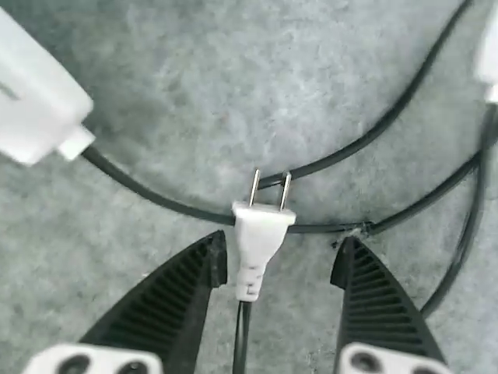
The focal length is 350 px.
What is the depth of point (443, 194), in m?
0.174
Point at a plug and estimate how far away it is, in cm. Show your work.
Pixel: (261, 224)
Edge pixels: (236, 236), (285, 234)
Size in pixels = √((285 - 236)² + (236 - 234)²) = 49 px
Actual size ≈ 2.0 cm
Depth = focal length · actual size / size in pixels = 350 · 2.0 / 49 = 14.3 cm
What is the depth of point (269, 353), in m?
0.180
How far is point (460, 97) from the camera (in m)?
0.163
